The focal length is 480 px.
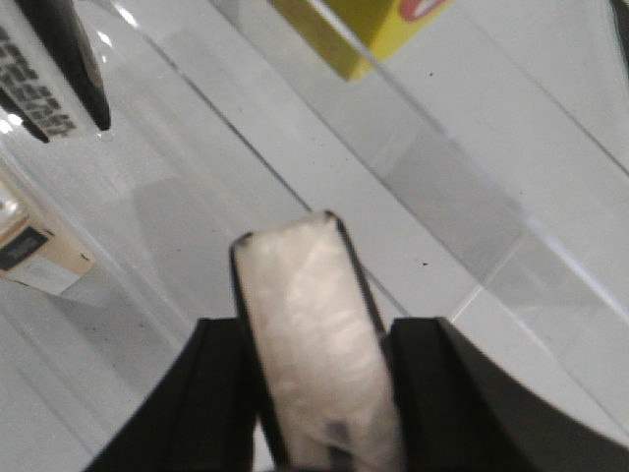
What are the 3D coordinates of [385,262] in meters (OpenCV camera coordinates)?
(0.040, 0.020, 0.259)

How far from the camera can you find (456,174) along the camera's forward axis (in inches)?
5.77

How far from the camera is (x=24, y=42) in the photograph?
115mm

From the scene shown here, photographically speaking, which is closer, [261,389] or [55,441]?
[261,389]

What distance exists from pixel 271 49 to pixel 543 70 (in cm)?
24.1

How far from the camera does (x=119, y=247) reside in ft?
0.76

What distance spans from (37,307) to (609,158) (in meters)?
0.33

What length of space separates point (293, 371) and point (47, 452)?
17.6 cm

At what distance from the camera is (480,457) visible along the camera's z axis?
7.5cm

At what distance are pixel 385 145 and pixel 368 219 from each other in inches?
4.64

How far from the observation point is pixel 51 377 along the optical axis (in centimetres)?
21.4

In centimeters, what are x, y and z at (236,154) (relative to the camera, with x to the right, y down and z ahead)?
(-4.0, -3.7, 25.7)

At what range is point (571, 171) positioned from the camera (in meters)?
0.30

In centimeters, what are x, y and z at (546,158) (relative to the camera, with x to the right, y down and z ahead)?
(14.4, -4.0, 29.7)

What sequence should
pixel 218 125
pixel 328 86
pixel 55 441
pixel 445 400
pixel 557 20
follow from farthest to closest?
1. pixel 557 20
2. pixel 218 125
3. pixel 55 441
4. pixel 328 86
5. pixel 445 400

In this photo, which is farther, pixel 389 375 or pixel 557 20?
pixel 557 20

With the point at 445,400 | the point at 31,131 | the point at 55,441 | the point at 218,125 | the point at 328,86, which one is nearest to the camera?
the point at 445,400

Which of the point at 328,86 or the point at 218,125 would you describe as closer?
the point at 328,86

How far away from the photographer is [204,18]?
272mm

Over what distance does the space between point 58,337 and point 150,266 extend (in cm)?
4.9

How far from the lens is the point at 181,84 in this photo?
0.26 metres

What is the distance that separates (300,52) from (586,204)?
0.24m

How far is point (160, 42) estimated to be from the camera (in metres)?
0.26
